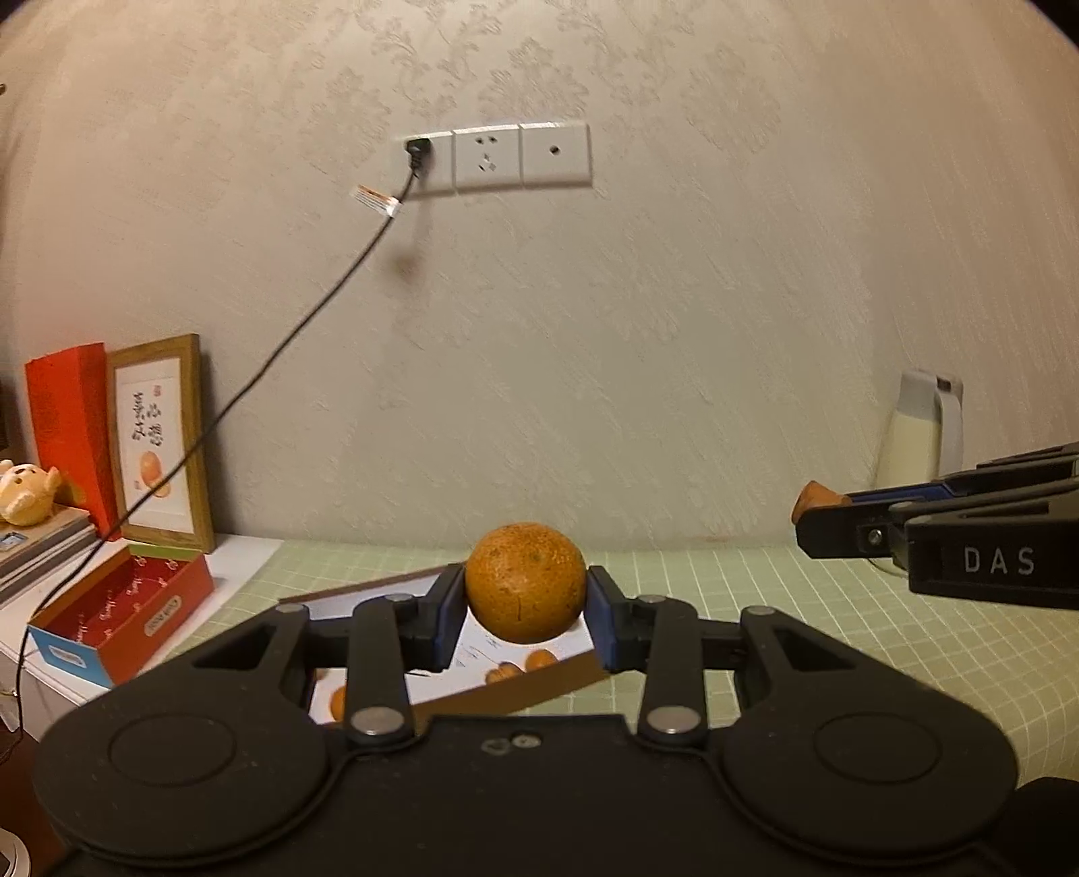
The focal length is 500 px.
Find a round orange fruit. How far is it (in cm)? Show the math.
Pixel: (522, 573)
Opposite edges: (525, 523), (525, 643)
Size in pixels = 643 − 523 = 120 px
Real size ≈ 3.6 cm
Depth = focal length × real size / size in pixels = 500 × 3.6 / 120 = 15.0 cm
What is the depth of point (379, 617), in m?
0.095
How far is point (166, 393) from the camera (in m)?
0.656
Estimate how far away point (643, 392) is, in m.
0.645
